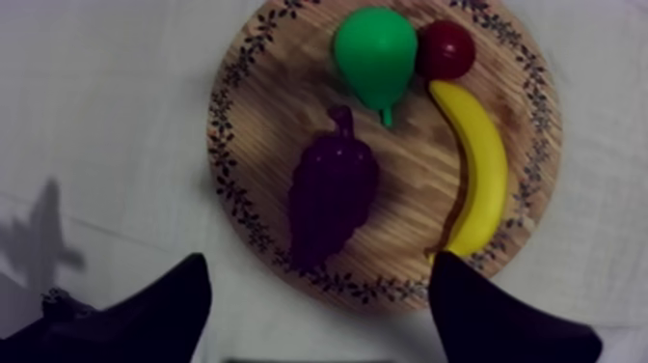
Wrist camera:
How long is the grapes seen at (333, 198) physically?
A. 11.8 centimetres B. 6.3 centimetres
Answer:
A
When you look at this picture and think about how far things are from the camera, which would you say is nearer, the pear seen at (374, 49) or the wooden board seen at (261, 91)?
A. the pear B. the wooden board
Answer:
A
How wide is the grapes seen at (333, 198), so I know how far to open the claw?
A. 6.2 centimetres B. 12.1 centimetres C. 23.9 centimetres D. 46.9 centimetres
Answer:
A
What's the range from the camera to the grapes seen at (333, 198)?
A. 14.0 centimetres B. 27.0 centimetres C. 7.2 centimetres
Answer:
B
